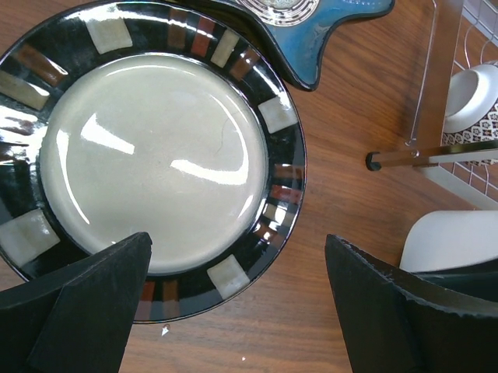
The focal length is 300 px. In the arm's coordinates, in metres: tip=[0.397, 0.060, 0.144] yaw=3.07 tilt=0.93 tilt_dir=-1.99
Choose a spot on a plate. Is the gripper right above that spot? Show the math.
Plate: at (148, 120)
Where the gripper would land: (190, 221)
Offset right in the image ≈ -0.032 m
Offset up in the image ≈ 0.074 m
Image right, in the arm's axes = (cos(yaw), sin(yaw)) = (cos(3.07), sin(3.07)) = (-0.997, 0.072)
Image up, in the arm's axes = (-sin(yaw), cos(yaw)) = (-0.072, -0.997)
Move = offset right * image right + offset up * image up = -0.032 * (-0.997, 0.072) + 0.074 * (-0.072, -0.997) = (0.027, -0.076) m
Goal = tip + move = (0.397, 0.060) + (0.027, -0.076) = (0.424, -0.016) m
Distance to move = sqrt(0.027^2 + (-0.076)^2) = 0.081 m
Lined up (within 0.02 m)? 0.081 >= 0.02, so no
